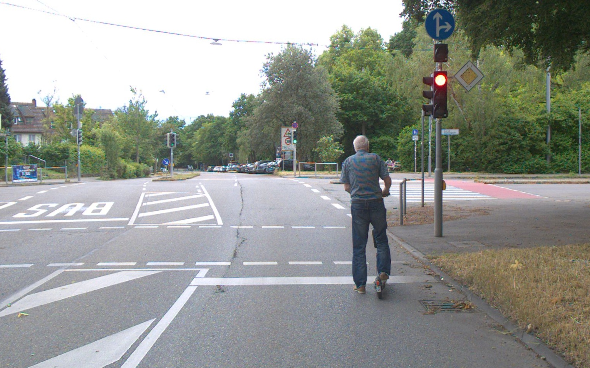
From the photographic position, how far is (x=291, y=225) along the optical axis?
571 inches

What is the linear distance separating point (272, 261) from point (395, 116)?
53.9 meters

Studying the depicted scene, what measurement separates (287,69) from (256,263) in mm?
43581

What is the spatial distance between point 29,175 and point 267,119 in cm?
2169

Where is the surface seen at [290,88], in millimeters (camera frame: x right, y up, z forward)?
(-379, 7561, 51454)

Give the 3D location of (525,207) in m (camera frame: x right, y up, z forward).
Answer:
(6.73, -0.67, 17.86)

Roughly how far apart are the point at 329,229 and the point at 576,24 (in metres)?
9.17

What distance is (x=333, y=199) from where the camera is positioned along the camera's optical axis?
2201cm

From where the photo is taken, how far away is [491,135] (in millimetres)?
41685

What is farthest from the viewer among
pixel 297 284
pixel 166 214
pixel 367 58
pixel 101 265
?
pixel 367 58

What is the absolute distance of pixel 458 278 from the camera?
306 inches

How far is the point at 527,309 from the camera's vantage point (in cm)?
563

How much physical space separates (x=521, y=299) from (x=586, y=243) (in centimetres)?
397

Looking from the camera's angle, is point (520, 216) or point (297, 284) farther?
point (520, 216)

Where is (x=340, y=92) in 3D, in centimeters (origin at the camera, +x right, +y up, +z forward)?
(454, 877, 6190)

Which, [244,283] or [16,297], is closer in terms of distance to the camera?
[16,297]

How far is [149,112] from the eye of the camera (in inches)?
2499

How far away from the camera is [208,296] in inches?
280

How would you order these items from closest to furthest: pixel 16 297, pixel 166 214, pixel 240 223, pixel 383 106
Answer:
pixel 16 297 → pixel 240 223 → pixel 166 214 → pixel 383 106

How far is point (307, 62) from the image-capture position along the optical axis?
50.6 meters

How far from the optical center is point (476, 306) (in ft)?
22.0

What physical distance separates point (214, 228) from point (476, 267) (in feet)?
24.4

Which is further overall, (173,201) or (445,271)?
(173,201)
